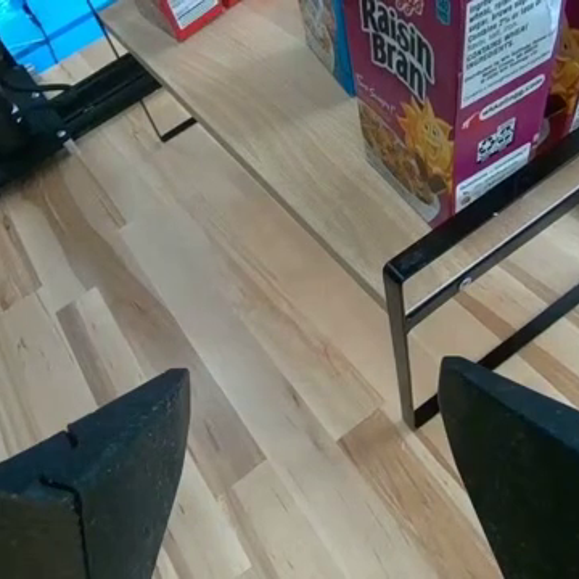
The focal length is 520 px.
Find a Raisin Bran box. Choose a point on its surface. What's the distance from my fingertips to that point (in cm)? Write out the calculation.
Where the fingertips would meet: pixel (315, 378), depth ≈ 10.9 cm
Raisin Bran box: pixel (452, 57), depth ≈ 15.9 cm
Ahead = object depth − fingertip depth = 15.9 − 10.9 = 5.0 cm
Right of the fingertips ≈ 4.7 cm
Down from the fingertips ≈ -9.0 cm
Straight-line distance = √(ahead² + right² + down²) = √(5.0² + 4.7² + (-9.0)²) = 11.3 cm
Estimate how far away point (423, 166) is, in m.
0.218
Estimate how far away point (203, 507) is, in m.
0.349
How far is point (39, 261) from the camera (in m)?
0.520
